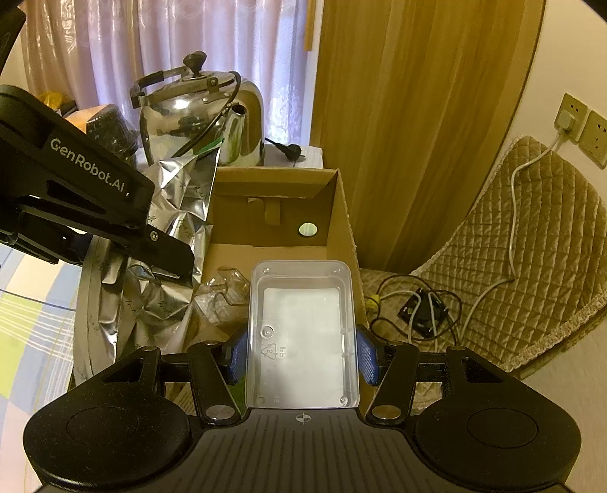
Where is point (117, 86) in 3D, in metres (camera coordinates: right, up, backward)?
(-0.988, 0.944, -1.046)

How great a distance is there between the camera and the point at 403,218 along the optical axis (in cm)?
78.4

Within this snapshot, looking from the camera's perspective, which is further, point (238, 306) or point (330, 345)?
point (238, 306)

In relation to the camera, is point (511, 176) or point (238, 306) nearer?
point (238, 306)

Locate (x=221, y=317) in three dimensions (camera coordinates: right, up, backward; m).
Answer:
(-0.085, -0.056, -0.286)

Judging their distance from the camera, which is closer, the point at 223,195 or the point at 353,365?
the point at 353,365

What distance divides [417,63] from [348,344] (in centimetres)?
59.7

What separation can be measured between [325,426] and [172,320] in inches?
4.42

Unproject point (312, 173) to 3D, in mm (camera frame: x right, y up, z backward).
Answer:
(11, 104, -316)

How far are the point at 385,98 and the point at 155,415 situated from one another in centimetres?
64.5

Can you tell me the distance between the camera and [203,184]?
17.0 cm

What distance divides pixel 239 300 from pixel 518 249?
1.784ft

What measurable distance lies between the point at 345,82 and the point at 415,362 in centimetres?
58.5

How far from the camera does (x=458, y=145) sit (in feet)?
1.942

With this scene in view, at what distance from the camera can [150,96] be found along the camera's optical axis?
0.291 meters

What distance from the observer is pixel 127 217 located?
0.086 metres

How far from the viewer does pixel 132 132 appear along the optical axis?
429 mm

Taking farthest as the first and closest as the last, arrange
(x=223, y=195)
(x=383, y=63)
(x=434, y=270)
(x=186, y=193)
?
(x=434, y=270)
(x=383, y=63)
(x=223, y=195)
(x=186, y=193)

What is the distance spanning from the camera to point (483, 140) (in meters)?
0.570

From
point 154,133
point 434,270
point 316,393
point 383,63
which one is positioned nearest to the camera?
point 316,393

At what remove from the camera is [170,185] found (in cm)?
15.3

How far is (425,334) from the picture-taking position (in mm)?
672
